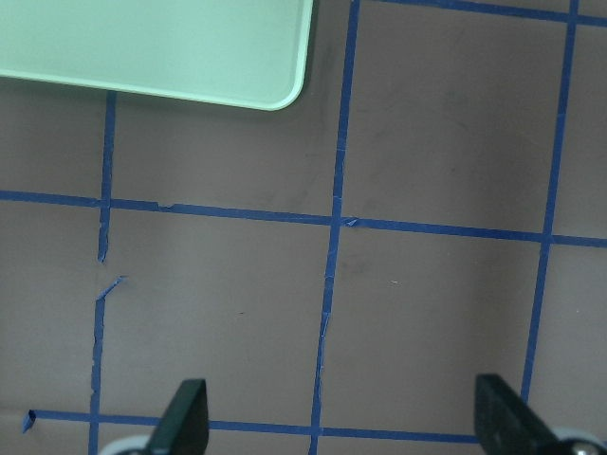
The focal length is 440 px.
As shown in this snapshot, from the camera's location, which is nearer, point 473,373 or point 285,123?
point 285,123

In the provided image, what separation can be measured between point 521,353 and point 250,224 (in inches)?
13.21

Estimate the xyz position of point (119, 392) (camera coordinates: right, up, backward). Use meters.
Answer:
(-0.202, -0.178, -0.478)

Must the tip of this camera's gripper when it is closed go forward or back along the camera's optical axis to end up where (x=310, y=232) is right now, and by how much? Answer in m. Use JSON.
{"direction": "forward", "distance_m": 0.312}

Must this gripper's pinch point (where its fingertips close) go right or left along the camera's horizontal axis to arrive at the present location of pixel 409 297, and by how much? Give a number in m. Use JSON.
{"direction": "right", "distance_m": 0.103}

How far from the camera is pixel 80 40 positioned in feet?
1.45

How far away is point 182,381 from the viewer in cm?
48.0

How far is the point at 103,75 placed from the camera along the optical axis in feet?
1.47

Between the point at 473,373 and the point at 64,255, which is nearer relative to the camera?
the point at 64,255

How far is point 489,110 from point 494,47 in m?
0.07

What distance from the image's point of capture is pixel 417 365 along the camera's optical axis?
19.34 inches

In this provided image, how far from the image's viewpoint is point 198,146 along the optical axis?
45.9cm

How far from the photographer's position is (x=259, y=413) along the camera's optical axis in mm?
488

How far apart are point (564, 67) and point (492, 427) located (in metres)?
0.47

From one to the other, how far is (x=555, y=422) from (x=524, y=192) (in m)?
0.27

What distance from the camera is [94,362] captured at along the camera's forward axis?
0.47m

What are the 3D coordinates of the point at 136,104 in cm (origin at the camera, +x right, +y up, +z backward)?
(-17.3, 12.8, -45.2)

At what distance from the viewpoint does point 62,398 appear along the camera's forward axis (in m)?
0.48

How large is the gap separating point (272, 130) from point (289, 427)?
0.33 metres

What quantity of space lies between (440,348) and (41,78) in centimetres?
50.5

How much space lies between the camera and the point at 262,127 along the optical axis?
1.509 ft

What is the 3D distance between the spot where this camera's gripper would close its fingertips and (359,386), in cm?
35.4

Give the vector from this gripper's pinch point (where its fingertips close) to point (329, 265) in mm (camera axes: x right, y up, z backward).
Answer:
(15, 18, -316)

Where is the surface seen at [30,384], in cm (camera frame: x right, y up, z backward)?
(-29.6, -16.8, -47.3)

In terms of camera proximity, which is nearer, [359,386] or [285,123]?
[285,123]
